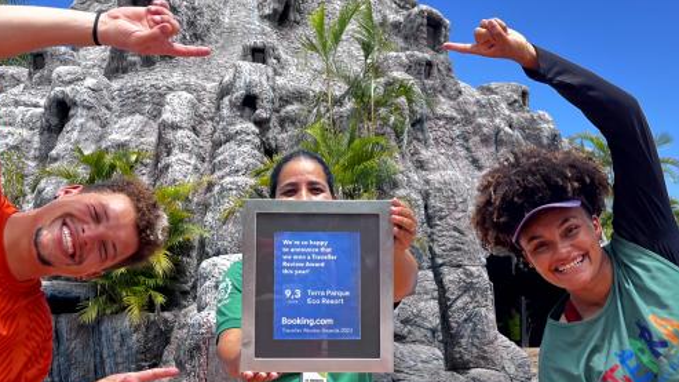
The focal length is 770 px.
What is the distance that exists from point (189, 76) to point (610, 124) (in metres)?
20.1

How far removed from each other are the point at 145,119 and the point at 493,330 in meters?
10.4

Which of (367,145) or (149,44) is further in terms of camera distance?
(367,145)

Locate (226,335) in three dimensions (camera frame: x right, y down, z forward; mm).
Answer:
(-352, 450, 2362)

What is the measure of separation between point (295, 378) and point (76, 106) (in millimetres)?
19328

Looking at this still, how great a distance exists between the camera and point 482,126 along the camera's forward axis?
24188 millimetres

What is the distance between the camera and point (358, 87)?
19.6 meters

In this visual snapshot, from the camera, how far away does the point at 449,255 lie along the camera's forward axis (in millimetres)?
19075

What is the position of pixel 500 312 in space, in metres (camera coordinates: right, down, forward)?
(6.29, 4.74, 30.00)

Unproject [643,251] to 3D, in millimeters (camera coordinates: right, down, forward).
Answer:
(831, 166, 2117)

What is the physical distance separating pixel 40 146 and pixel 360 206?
20544 mm

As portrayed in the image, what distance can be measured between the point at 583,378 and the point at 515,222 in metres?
0.47

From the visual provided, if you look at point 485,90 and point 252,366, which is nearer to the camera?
point 252,366

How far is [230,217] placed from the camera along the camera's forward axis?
15269 mm

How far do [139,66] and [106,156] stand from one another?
6262 mm

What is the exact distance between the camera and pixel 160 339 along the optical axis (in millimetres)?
15853

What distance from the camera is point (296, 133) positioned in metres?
19.6

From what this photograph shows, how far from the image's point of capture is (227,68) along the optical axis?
73.6ft

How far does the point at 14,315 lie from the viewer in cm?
187

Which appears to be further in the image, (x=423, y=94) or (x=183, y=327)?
(x=423, y=94)

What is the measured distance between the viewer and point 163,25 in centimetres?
192

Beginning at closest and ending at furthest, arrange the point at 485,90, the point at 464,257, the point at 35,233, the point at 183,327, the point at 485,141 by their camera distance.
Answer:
1. the point at 35,233
2. the point at 183,327
3. the point at 464,257
4. the point at 485,141
5. the point at 485,90

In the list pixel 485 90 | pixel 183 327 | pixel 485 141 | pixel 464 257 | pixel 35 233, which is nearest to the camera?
pixel 35 233
